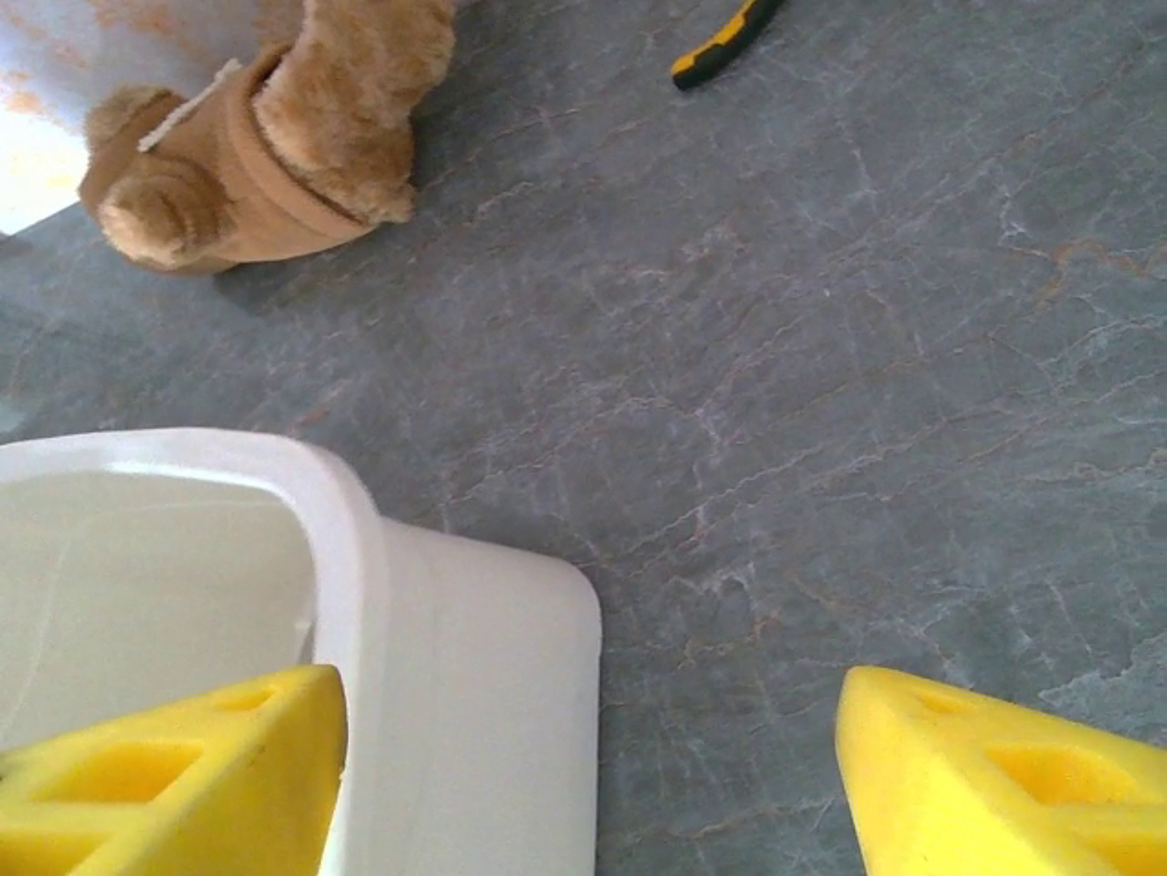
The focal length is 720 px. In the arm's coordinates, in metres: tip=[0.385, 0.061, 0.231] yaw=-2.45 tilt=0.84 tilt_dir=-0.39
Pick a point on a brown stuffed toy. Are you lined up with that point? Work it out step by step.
Brown stuffed toy: pixel (285, 163)
Spot straight below the gripper: (844, 648)
Gap right in the image: about -0.240 m
Gap up in the image: about 0.238 m
Image right, in the arm's axes = (cos(yaw), sin(yaw)) = (cos(-2.45), sin(-2.45)) = (-0.770, -0.638)
Image up, in the arm's axes = (-sin(yaw), cos(yaw)) = (0.638, -0.770)
Move = gap right * image right + gap up * image up = -0.240 * (-0.770, -0.638) + 0.238 * (0.638, -0.770) = (0.337, -0.030) m
New position = tip + move = (0.385, 0.061) + (0.337, -0.030) = (0.722, 0.031) m
Distance to move = sqrt(0.337^2 + (-0.030)^2) = 0.338 m
Lined up (within 0.02 m)? 0.338 >= 0.02, so no
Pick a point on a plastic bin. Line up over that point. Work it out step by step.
Plastic bin: pixel (179, 561)
Spot straight below the gripper: (844, 648)
Gap right in the image: about -0.278 m
Gap up in the image: about 0.036 m
Image right, in the arm's axes = (cos(yaw), sin(yaw)) = (cos(-2.45), sin(-2.45)) = (-0.770, -0.638)
Image up, in the arm's axes = (-sin(yaw), cos(yaw)) = (0.638, -0.770)
Move = gap right * image right + gap up * image up = -0.278 * (-0.770, -0.638) + 0.036 * (0.638, -0.770) = (0.237, 0.150) m
New position = tip + move = (0.385, 0.061) + (0.237, 0.150) = (0.622, 0.211) m
Distance to move = sqrt(0.237^2 + 0.150^2) = 0.280 m
Lined up already (within 0.02 m)? 0.280 >= 0.02, so no
